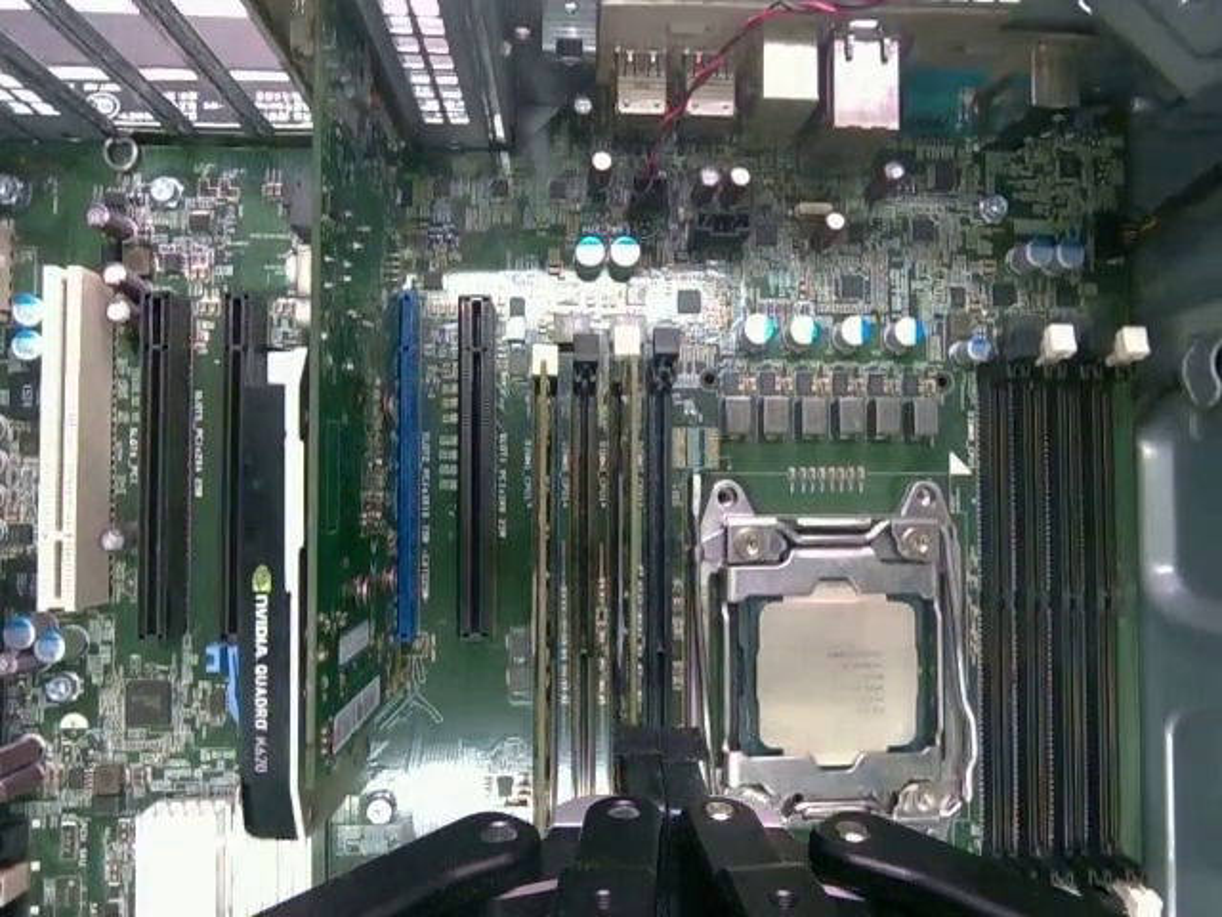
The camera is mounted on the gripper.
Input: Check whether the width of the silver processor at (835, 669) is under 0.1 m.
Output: yes
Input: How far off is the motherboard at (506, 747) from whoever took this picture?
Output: Roughly 20.3 cm from the viewpoint.
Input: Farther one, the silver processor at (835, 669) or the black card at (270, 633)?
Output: The silver processor is the more distant one.
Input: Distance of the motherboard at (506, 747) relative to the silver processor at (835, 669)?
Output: It comes to 9.0 cm.
